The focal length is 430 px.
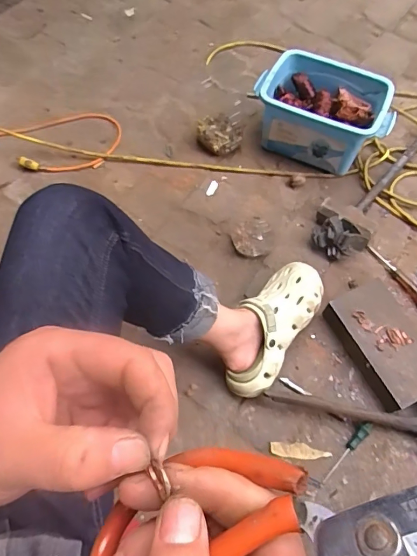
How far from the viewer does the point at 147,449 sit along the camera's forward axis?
0.530 feet

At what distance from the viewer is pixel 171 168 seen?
100.2 cm

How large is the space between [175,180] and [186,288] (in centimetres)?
45.2

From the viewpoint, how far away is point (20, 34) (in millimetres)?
1228

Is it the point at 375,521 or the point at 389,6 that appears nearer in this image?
the point at 375,521

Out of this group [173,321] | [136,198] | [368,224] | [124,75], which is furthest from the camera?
[124,75]

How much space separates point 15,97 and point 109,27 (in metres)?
0.346

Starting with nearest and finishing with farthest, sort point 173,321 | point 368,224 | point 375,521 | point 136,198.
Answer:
point 375,521, point 173,321, point 368,224, point 136,198

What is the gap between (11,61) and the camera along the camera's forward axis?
3.814 feet

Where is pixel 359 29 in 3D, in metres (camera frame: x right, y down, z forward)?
(0.397, -0.655, 1.122)

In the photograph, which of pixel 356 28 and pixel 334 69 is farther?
pixel 356 28

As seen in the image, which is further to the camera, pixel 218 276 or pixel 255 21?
pixel 255 21

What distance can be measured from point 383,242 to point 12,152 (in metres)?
0.878

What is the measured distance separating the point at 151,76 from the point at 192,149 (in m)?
0.268

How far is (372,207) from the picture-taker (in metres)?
0.927

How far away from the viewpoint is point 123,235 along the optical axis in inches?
19.03

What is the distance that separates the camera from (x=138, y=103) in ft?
3.556

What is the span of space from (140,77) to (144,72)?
2.1 cm

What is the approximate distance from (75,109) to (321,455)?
96.9 cm

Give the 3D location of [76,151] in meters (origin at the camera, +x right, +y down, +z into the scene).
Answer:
(-0.317, -0.303, 1.020)

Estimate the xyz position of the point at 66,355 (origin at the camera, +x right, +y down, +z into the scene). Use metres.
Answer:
(-0.061, 0.034, 0.184)

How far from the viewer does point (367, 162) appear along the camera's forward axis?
0.972 metres

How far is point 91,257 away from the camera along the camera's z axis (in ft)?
1.467
